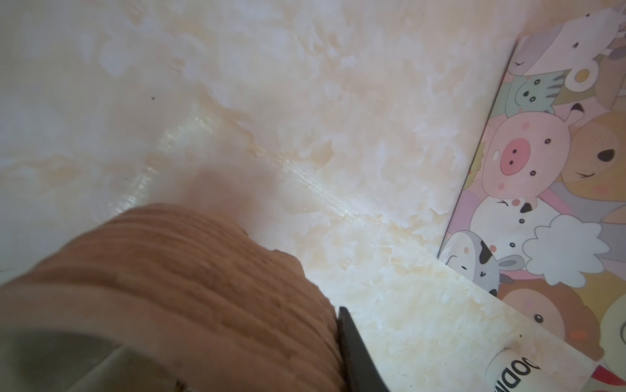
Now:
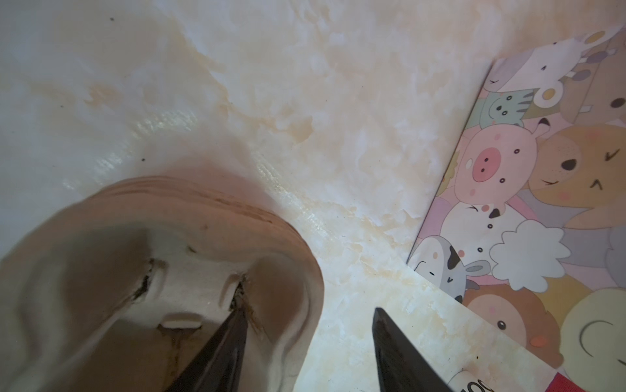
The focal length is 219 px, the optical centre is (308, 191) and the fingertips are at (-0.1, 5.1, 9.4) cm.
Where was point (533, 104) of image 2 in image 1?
[564, 88]
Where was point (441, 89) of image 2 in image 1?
[460, 83]
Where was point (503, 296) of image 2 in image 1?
[539, 291]
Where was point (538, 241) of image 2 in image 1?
[573, 236]
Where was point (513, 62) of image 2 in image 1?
[540, 40]
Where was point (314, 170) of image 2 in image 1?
[339, 188]
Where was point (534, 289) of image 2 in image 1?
[571, 284]
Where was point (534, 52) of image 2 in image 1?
[563, 27]
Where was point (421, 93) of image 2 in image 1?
[438, 93]
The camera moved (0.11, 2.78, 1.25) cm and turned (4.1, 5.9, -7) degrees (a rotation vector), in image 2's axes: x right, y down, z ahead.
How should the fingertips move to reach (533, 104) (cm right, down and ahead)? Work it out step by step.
Same point in image 1: (564, 88)
Lens distortion: small
With the camera's turn undone = (564, 88) rotated by (-4.1, -5.9, 7) degrees = (519, 142)
Parallax in y = 142 - 104 = 38 px
Pixels from centre = 142 - 191 = -49 px
Depth = (focal length * move down - pixels from centre * move ahead) / parallax = (219 * 2.78 - (-49) * 1.25) / 38 = (608.82 - (-61.25)) / 38 = 670.07 / 38 = 17.6 cm
Right of the camera: about 18.1 cm
Down from the camera: about -6.5 cm
Offset = (right, down, depth) - fingertips = (18.1, -6.5, 17.6) - (-0.1, 5.1, 9.4) = (18.2, -11.6, 8.2) cm
Would closing now pinch that exact spot? no
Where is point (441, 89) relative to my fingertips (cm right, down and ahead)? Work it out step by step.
Same point in image 1: (460, 83)
Lens distortion: small
With the camera's turn undone = (460, 83) rotated by (-4.1, -5.9, 7) degrees = (435, 124)
Parallax in y = 124 - 89 = 35 px
Pixels from centre = 124 - 191 = -67 px
Depth = (focal length * move down - pixels from centre * move ahead) / parallax = (219 * 2.78 - (-67) * 1.25) / 35 = (608.82 - (-83.75)) / 35 = 692.57 / 35 = 19.8 cm
Right of the camera: about 12.1 cm
Down from the camera: about -8.6 cm
Offset = (right, down, depth) - fingertips = (12.1, -8.6, 19.8) - (-0.1, 5.1, 9.4) = (12.2, -13.7, 10.4) cm
Would closing now pinch that exact spot? no
